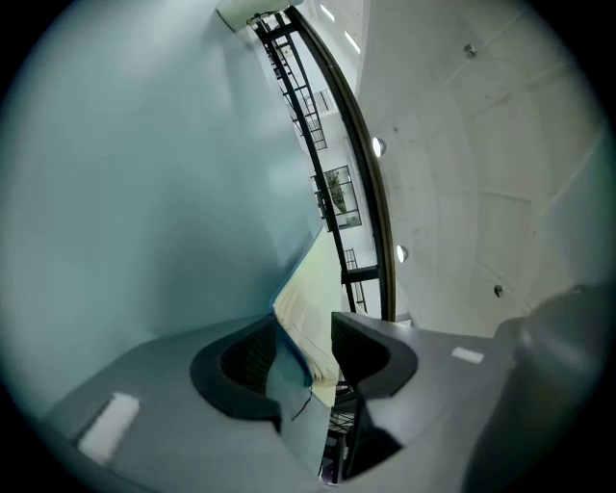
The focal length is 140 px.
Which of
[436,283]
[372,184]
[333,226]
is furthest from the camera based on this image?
[436,283]

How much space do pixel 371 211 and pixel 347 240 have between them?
762.6 cm

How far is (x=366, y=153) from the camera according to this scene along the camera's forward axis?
0.497m

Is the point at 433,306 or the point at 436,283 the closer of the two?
the point at 433,306

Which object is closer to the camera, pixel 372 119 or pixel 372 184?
pixel 372 184

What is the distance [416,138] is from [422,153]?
0.478 metres

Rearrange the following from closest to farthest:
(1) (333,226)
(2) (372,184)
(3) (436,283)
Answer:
(2) (372,184) → (1) (333,226) → (3) (436,283)

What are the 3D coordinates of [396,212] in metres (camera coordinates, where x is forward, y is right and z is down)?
(5.710, 4.055, -1.382)

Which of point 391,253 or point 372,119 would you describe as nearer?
point 391,253

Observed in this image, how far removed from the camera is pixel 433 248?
3744mm

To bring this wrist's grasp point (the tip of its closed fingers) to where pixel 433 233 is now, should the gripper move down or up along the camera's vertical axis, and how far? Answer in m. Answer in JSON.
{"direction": "up", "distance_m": 0.369}

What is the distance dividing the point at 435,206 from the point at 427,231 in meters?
0.970

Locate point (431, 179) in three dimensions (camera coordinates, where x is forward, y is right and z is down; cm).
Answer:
(306.1, 351.9, -176.7)

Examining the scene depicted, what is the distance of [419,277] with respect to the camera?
4.144 metres

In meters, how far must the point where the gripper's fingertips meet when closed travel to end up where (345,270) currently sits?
0.645

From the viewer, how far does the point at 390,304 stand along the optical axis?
706 mm

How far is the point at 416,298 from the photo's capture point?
3.538 m

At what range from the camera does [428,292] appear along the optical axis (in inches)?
135.90

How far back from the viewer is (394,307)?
0.715 m

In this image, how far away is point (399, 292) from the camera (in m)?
4.096

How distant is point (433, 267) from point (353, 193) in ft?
16.611

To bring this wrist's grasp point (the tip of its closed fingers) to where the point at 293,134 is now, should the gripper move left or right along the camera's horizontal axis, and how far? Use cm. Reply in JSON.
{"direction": "left", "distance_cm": 4.2}

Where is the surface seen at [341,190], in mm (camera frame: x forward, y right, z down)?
(7240, 1965, -2804)

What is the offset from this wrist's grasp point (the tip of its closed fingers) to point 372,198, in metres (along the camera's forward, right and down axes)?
(0.449, 0.280, -0.240)

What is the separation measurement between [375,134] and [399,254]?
510.0 cm

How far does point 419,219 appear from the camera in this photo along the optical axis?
4215 millimetres

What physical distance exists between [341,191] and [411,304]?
6.001 metres
